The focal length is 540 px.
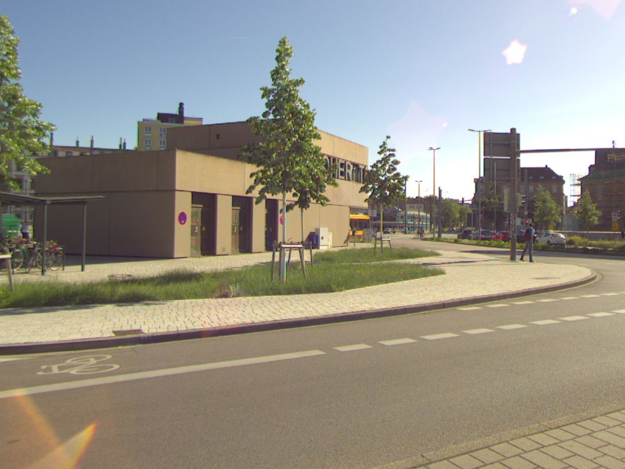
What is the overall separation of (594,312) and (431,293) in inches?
121

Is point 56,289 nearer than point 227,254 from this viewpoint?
Yes

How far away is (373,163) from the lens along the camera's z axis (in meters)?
26.4

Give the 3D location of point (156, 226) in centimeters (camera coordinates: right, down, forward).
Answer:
(-676, -34, 2395)

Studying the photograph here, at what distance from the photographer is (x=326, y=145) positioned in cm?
3647

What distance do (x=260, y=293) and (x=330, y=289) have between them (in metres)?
1.52

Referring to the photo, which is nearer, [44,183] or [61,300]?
[61,300]

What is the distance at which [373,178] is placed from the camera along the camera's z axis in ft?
84.4

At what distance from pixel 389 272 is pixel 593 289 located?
17.1 feet

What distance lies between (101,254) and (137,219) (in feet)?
6.82

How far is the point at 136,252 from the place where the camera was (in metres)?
24.8

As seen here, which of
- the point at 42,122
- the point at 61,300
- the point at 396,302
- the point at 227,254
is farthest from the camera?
the point at 227,254

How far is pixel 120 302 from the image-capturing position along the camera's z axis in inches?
409

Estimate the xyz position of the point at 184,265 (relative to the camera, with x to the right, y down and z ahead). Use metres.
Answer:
(-4.31, 0.98, 18.57)

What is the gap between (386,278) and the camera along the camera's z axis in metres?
14.4

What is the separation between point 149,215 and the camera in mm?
24100

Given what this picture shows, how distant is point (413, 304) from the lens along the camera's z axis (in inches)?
382

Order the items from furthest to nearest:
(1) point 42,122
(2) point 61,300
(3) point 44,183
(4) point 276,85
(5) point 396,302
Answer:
(3) point 44,183, (4) point 276,85, (1) point 42,122, (2) point 61,300, (5) point 396,302

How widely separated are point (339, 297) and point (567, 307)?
4.07m

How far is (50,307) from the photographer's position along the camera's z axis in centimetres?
1000

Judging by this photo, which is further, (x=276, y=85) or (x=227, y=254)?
(x=227, y=254)

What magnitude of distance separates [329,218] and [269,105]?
2403 centimetres

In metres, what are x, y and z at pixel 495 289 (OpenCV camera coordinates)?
(3.90, 1.12, 11.32)
